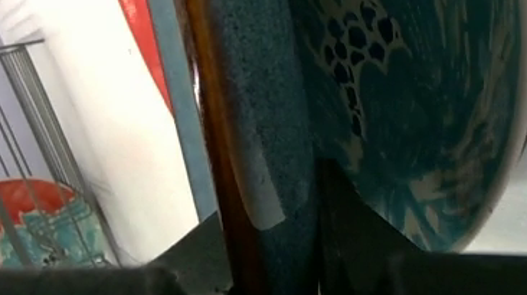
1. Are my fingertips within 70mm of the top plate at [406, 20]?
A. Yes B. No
A. Yes
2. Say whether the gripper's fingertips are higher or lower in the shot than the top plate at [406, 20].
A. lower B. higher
A. lower
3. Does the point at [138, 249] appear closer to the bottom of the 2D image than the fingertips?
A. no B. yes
B. yes
